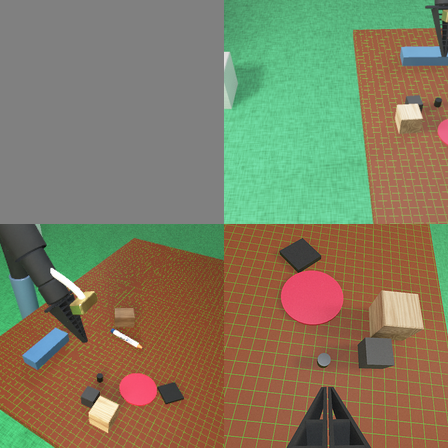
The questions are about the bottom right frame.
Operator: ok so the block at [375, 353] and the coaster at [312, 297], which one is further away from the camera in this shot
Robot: The coaster
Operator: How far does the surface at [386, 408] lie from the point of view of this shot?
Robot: 20.9 centimetres
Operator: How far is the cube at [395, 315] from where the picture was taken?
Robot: 19.8 centimetres
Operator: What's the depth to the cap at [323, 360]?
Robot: 19.7 centimetres
